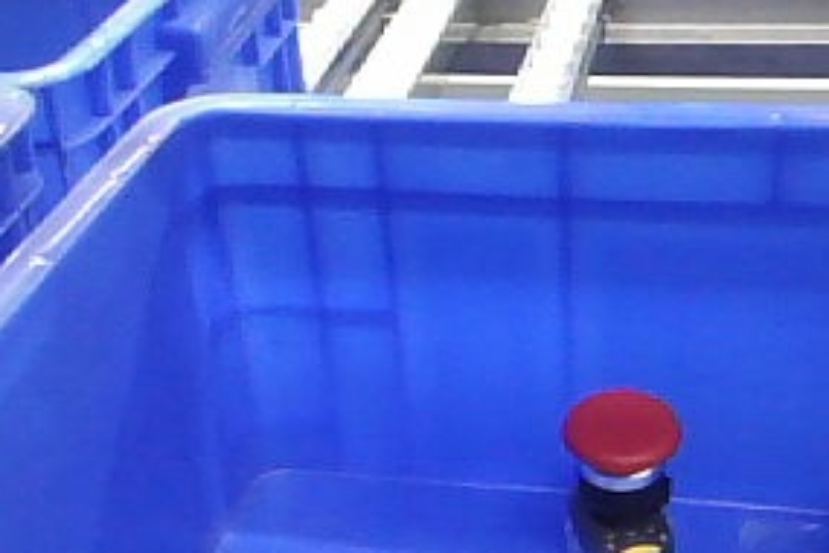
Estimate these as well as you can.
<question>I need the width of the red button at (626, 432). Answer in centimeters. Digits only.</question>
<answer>3.8</answer>
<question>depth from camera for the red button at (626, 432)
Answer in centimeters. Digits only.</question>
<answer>46.4</answer>
